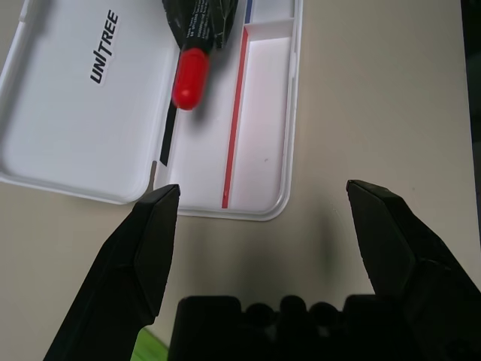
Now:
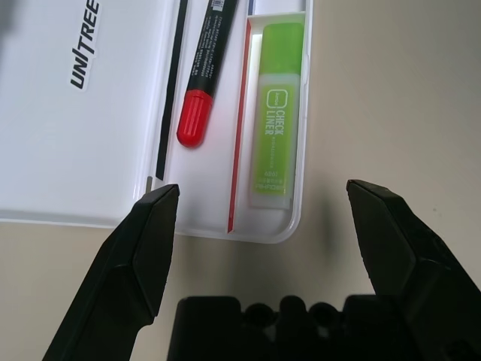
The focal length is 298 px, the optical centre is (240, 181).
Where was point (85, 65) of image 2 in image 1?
[103, 64]
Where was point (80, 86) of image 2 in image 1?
[98, 81]
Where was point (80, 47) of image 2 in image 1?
[100, 49]
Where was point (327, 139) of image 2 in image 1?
[314, 126]
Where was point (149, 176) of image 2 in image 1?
[155, 160]
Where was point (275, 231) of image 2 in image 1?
[266, 207]
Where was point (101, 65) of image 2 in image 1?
[116, 64]
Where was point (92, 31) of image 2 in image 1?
[111, 37]
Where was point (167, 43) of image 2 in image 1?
[174, 49]
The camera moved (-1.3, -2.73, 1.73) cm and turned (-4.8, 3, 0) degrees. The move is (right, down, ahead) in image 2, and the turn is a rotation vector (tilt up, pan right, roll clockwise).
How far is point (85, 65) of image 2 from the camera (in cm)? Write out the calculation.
Match in image 1: (103, 64)
Lens distortion: small
With the camera's turn undone = (103, 64) rotated by (4.8, -3, 0) degrees = (78, 30)
Parallax in y = 30 - 65 = -35 px
Pixels from centre = 30 - 181 = -151 px
Depth = (focal length * move down - pixels from centre * move ahead) / parallax = (298 * (-2.73) - (-151) * 1.73) / (-35) = (-813.54 - (-261.23)) / (-35) = -552.31 / (-35) = 15.8 cm
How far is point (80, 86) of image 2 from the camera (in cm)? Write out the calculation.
Match in image 1: (98, 81)
Lens distortion: small
With the camera's turn undone = (98, 81) rotated by (4.8, -3, 0) degrees = (73, 49)
Parallax in y = 49 - 86 = -37 px
Pixels from centre = 49 - 181 = -132 px
Depth = (focal length * move down - pixels from centre * move ahead) / parallax = (298 * (-2.73) - (-132) * 1.73) / (-37) = (-813.54 - (-228.36)) / (-37) = -585.18 / (-37) = 15.8 cm
